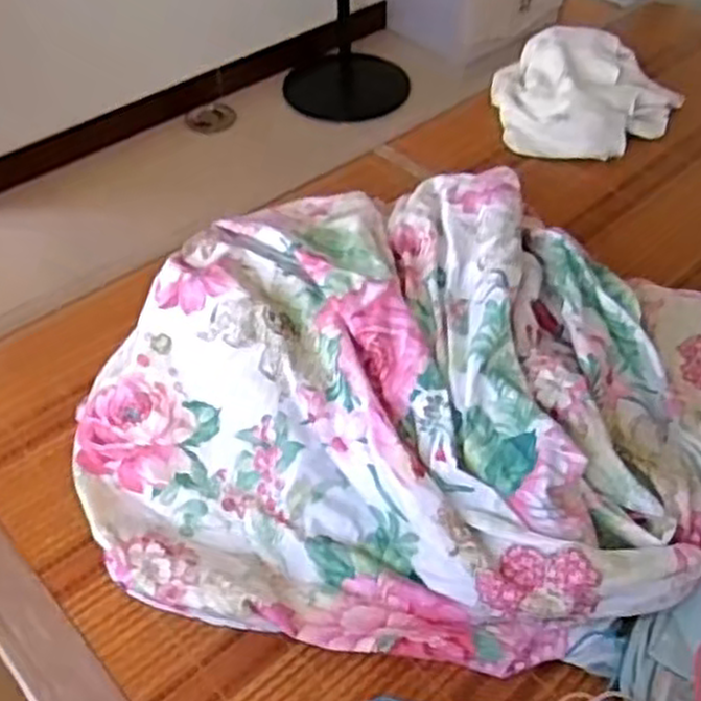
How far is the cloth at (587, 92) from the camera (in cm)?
144.7
